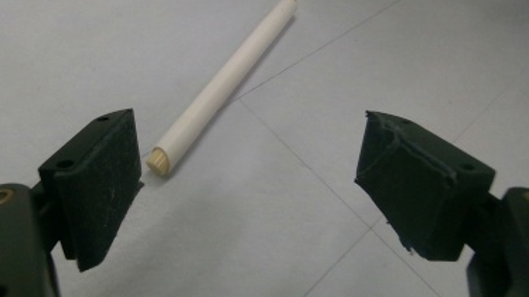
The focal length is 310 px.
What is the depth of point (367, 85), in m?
0.180
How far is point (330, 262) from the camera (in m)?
0.130
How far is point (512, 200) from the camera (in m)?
0.064
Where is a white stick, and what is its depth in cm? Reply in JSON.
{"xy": [173, 144], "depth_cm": 14.1}
